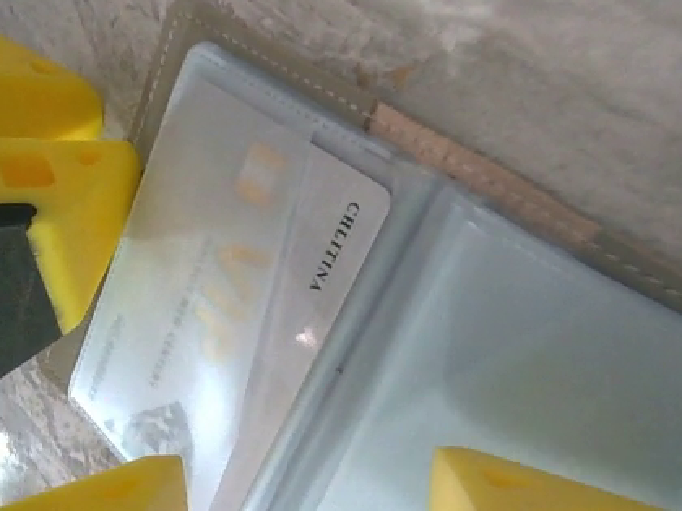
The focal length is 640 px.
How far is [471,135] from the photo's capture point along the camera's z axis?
0.361 ft

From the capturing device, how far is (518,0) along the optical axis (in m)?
0.10

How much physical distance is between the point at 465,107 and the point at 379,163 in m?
0.02

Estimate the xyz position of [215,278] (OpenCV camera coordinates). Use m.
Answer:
(-0.027, 0.005, 0.134)

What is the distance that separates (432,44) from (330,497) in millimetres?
90

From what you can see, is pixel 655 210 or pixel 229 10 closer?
pixel 655 210

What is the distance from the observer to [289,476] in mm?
132

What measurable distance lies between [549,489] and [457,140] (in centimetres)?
5.9

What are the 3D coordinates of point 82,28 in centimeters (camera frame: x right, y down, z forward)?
(-6.7, -5.9, 15.8)

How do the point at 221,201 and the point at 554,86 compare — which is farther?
the point at 221,201

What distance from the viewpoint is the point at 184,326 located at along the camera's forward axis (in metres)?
0.14

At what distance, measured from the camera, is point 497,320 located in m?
0.11

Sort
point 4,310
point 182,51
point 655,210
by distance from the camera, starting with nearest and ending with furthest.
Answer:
1. point 655,210
2. point 4,310
3. point 182,51

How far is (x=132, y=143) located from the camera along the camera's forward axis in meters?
0.15

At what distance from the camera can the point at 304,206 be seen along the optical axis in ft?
0.41

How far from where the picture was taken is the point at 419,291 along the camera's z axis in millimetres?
117

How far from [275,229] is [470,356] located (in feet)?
0.15

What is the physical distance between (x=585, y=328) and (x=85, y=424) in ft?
0.45

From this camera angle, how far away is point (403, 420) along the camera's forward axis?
0.393 feet

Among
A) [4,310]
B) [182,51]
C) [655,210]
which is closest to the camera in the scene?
[655,210]

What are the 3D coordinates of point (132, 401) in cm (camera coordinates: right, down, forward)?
(-4.8, 3.3, 14.3)

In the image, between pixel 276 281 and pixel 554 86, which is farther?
pixel 276 281

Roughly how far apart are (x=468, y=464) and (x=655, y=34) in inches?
2.65
